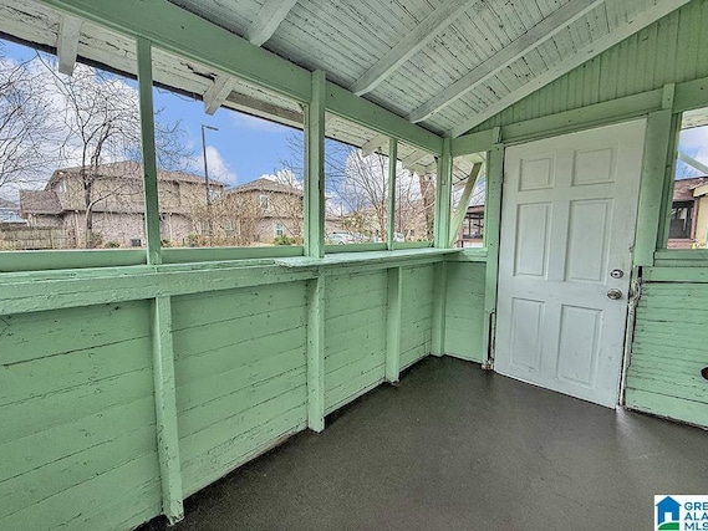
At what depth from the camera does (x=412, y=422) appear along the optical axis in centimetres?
209

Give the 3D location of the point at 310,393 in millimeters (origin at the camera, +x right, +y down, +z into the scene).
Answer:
(-278, 812, 1964)

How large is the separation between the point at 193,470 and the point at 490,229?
271cm

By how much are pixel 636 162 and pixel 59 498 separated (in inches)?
137

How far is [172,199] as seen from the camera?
52.9 inches

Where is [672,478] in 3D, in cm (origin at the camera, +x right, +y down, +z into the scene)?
(162, 108, 161)

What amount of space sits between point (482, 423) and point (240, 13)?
2.65 meters

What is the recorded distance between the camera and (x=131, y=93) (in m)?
1.21

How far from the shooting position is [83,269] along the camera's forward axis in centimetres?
111

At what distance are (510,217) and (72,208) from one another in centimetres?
284

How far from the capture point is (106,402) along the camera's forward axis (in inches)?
46.6

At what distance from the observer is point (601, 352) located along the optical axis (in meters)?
2.29

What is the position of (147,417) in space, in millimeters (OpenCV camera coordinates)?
(-870, 638, 1292)

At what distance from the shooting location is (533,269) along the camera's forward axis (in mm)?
2573

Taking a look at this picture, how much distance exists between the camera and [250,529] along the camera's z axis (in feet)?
4.31

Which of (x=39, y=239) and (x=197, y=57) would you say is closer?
(x=39, y=239)

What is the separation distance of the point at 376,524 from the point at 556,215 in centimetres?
237

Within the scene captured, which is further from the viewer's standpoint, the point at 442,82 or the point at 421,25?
the point at 442,82

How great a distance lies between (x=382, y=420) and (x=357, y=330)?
0.63 metres

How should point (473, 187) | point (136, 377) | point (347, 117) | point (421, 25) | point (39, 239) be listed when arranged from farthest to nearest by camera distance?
1. point (473, 187)
2. point (347, 117)
3. point (421, 25)
4. point (136, 377)
5. point (39, 239)

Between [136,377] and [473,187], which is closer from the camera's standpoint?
[136,377]

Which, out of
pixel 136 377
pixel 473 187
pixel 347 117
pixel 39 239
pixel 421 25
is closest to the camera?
pixel 39 239

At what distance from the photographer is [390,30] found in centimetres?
168
